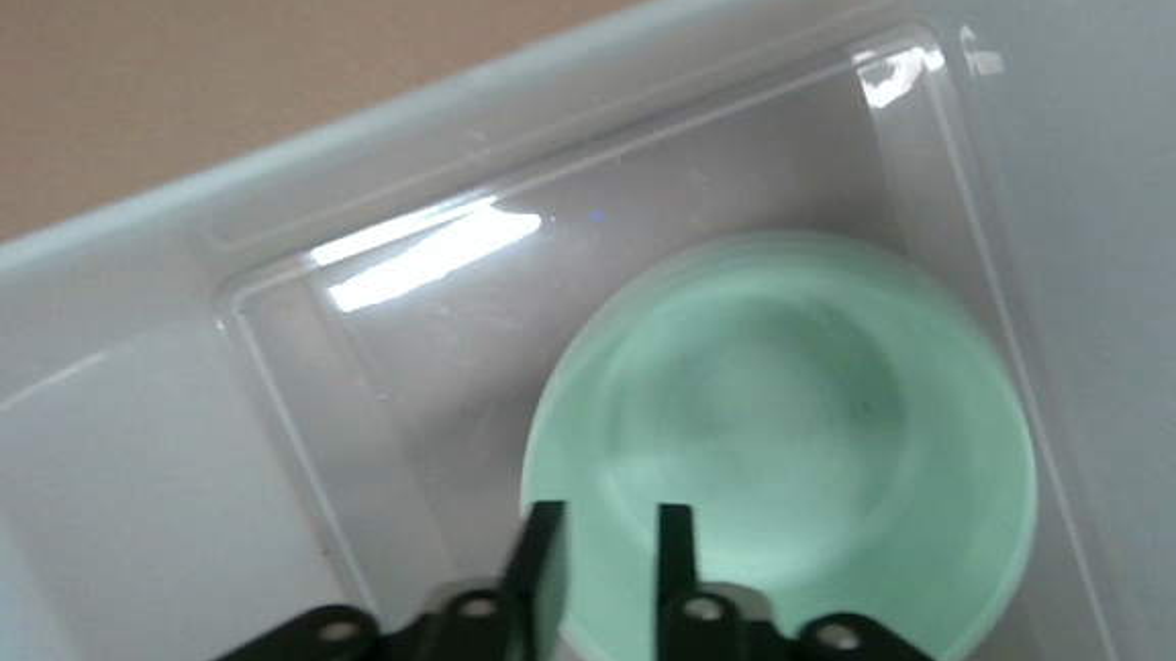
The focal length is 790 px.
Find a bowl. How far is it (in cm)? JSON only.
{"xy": [817, 413], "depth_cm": 23.6}
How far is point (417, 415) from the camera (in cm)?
23.0
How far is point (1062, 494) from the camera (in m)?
0.244
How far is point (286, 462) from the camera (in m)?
0.227
